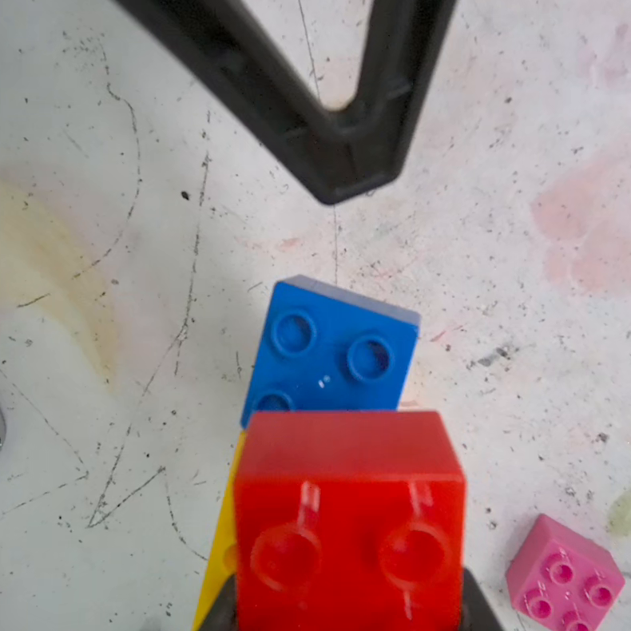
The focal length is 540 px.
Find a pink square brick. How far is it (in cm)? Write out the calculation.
Location: (563, 573)
Endpoints: (539, 622), (588, 539)
Size in pixels = √((588 − 539)² + (622 − 539)²) = 96 px
Real size ≈ 3.5 cm
Distance from the camera = focal length × real size ÷ size in pixels = 540 × 3.5 ÷ 96 = 19.7 cm
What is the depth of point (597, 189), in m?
0.21
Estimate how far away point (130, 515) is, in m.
0.25
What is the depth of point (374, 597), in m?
0.07
